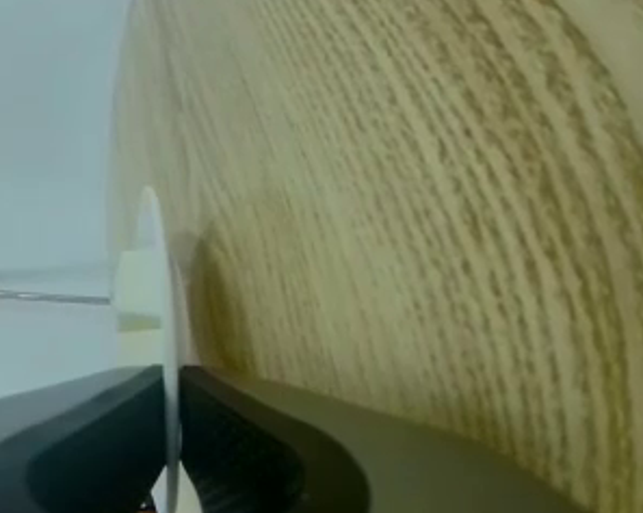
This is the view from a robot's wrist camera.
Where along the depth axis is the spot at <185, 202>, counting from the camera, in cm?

16.8 cm

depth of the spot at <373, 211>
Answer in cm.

8.2 cm

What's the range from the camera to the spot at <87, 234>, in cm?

64.9 cm

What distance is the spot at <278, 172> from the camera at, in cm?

10.6 cm

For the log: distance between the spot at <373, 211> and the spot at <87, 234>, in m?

0.805 m

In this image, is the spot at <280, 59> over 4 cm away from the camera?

Yes

